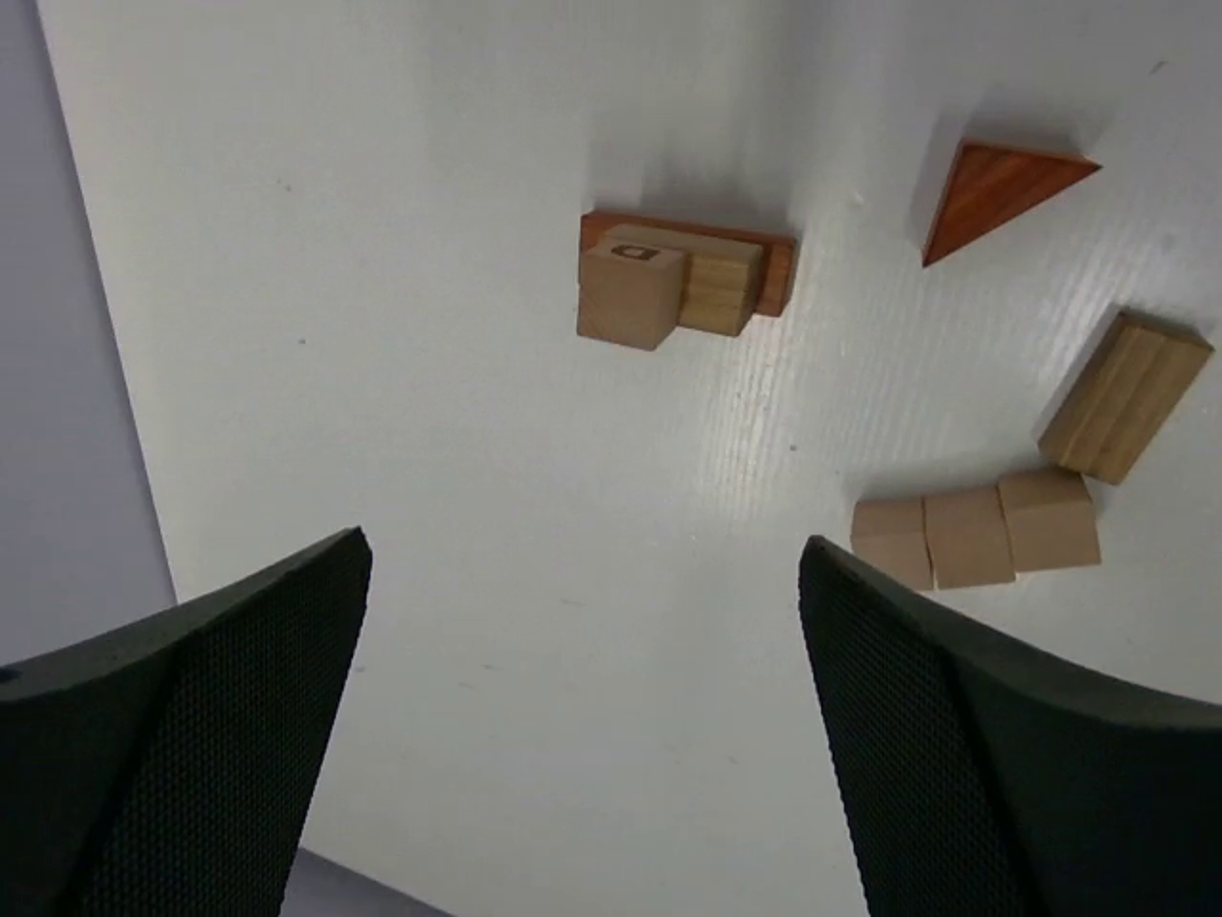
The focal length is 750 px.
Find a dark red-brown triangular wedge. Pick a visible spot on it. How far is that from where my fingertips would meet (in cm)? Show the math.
Where the fingertips would meet: at (578, 552), depth ≈ 14.9 cm
Dark red-brown triangular wedge: at (995, 182), depth ≈ 24.6 cm
Forward = object depth − fingertip depth = 24.6 − 14.9 = 9.7 cm
Right of the fingertips ≈ 13.5 cm
Down from the fingertips ≈ -11.1 cm
Distance = √(forward² + right² + down²) = √(9.7² + 13.5² + (-11.1)²) = 20.0 cm
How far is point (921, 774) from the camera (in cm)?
9.0
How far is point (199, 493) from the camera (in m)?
0.504
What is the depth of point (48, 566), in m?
0.452
